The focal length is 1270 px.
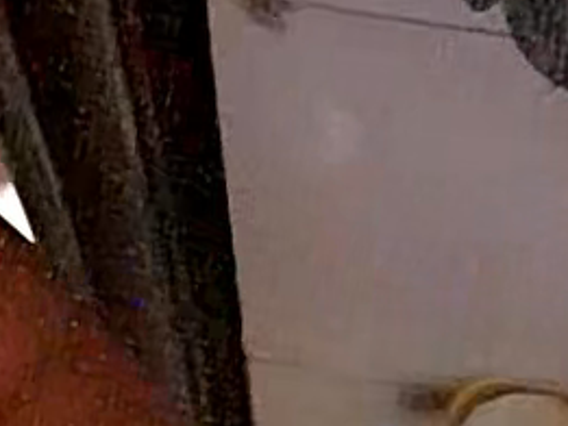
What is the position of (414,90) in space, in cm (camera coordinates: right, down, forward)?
(4.0, -3.8, 38.8)

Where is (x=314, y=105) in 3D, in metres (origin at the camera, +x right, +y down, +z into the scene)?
(0.010, -0.035, 0.409)

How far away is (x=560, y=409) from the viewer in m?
0.53

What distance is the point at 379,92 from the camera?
0.39m

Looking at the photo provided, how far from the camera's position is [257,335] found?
54.2 centimetres

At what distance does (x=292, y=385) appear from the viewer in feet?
1.85

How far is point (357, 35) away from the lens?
369 millimetres

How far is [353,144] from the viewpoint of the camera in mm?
423

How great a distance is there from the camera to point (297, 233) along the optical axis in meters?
0.47

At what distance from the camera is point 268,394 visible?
1.836 ft

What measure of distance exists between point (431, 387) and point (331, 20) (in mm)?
230

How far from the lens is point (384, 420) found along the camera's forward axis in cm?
55.5

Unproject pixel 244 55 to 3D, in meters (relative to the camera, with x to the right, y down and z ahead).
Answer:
(-0.012, -0.048, 0.393)

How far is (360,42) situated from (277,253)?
13.6 centimetres
